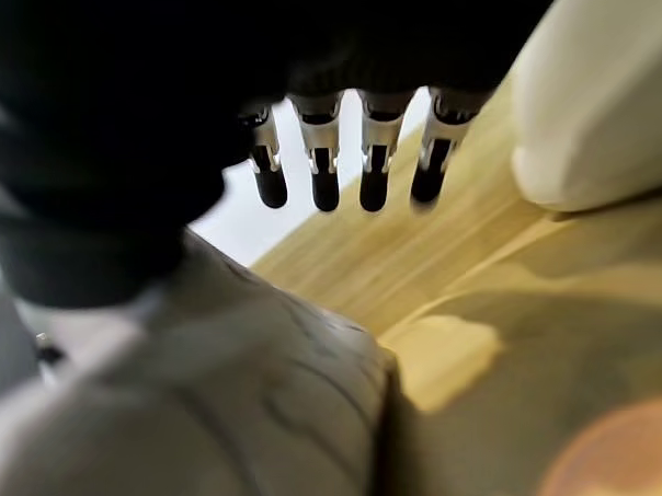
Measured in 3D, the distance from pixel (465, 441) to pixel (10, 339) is 10 cm.
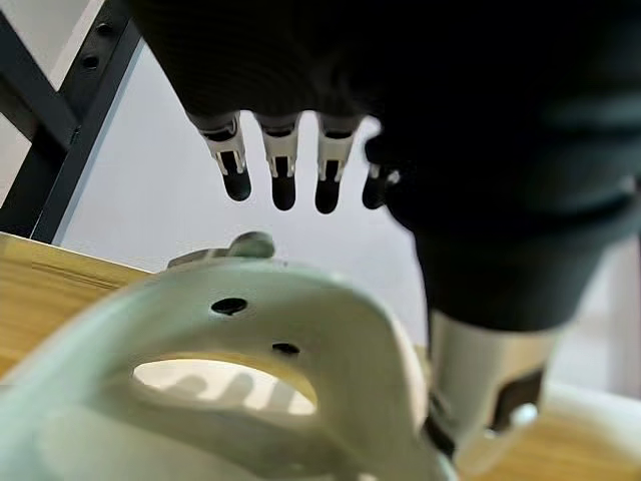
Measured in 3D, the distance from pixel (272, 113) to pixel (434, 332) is 7 cm.
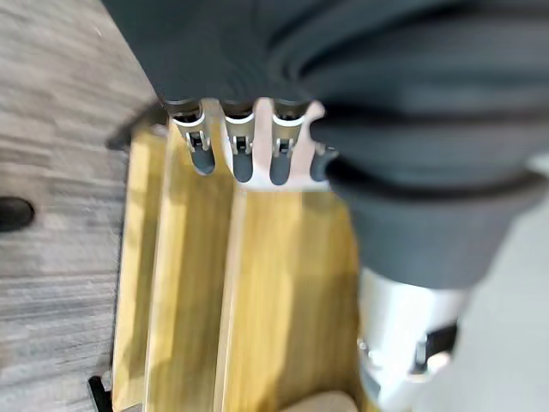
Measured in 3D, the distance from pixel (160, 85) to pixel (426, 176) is 7 cm.
